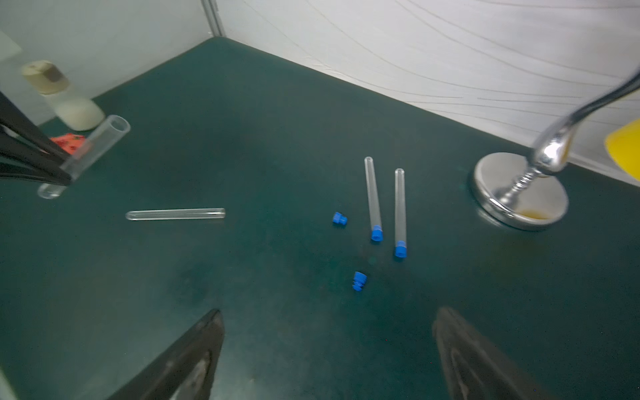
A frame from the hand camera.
How far forward must the end effector still travel before its fingertips draw level with the loose stopper at (360, 279)?
[1] 0.168 m
[2] 0.084 m
1
right of the claw: the loose stopper at (360, 279)?
[1] No
[2] Yes
2
